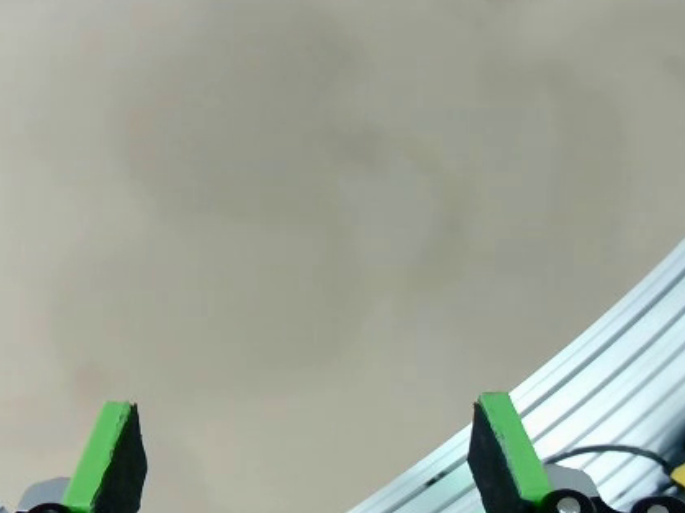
Input: Which one is more distant from the lens: the spot at pixel (x=509, y=103) or the spot at pixel (x=666, y=337)?
Output: That's the spot at pixel (x=666, y=337).
Input: I need to know which of the spot at pixel (x=515, y=245) and the spot at pixel (x=682, y=339) is farther from the camera.
Output: My answer is the spot at pixel (x=682, y=339).
Input: Let me know the depth of the spot at pixel (x=376, y=2). A rough figure will do.
Output: Its depth is about 36 centimetres.
Input: What depth does the camera see the spot at pixel (x=342, y=432) at? A rough figure will do.
Output: Around 39 centimetres.
Input: How far is the spot at pixel (x=682, y=339) to the spot at pixel (x=10, y=147)? A rough figure will do.
Output: Close to 60 centimetres.
Input: Please report the distance between the lens and the spot at pixel (x=10, y=147). A rough figure will do.
Output: I'd estimate 38 centimetres.
Input: Estimate, in the real 3D scene, the distance from the spot at pixel (x=342, y=432) to the spot at pixel (x=509, y=103). A rough figure will do.
Output: I'd say 24 centimetres.
Input: How much distance lies between the spot at pixel (x=666, y=337) and the spot at pixel (x=515, y=245), point to point? A rough figure will do.
Output: It comes to 25 centimetres.
